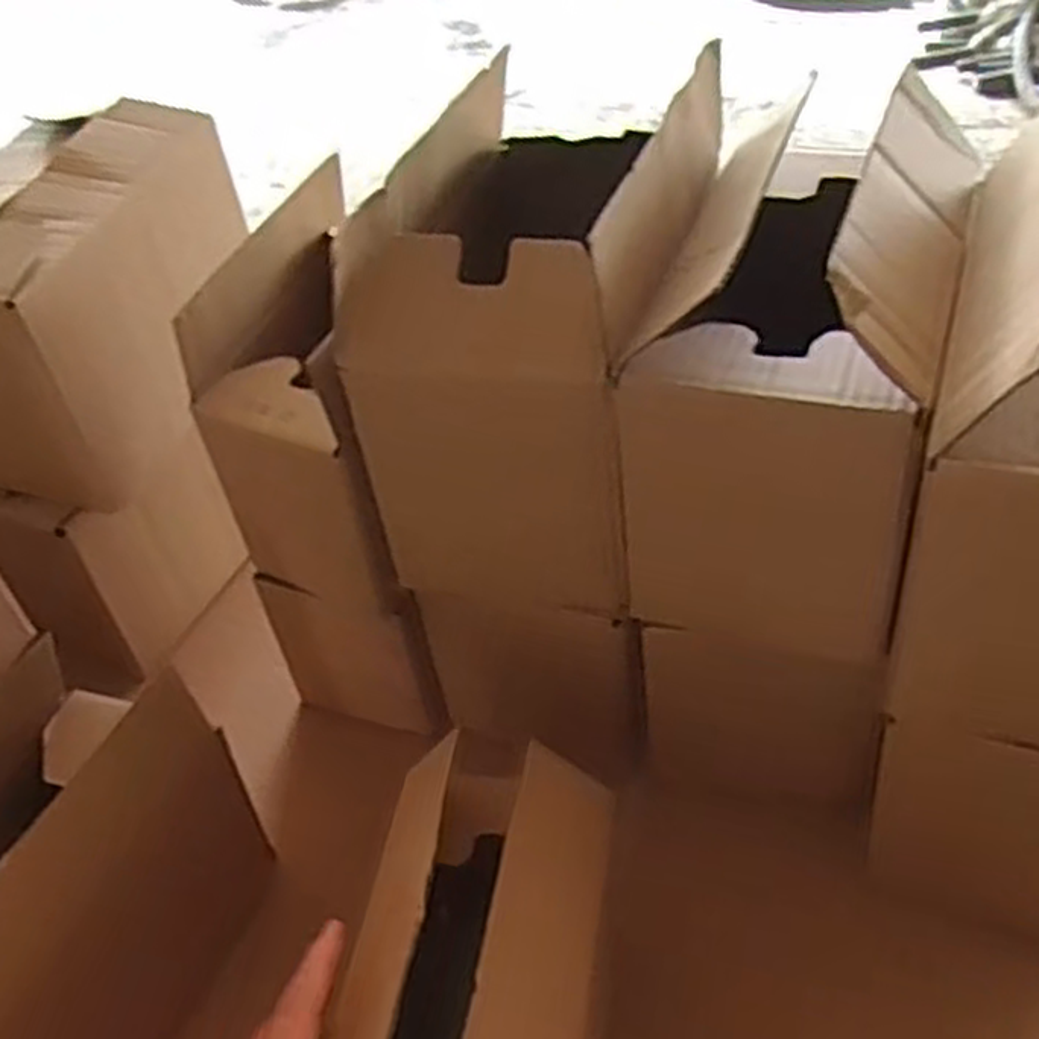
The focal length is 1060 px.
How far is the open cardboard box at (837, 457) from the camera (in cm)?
54.0
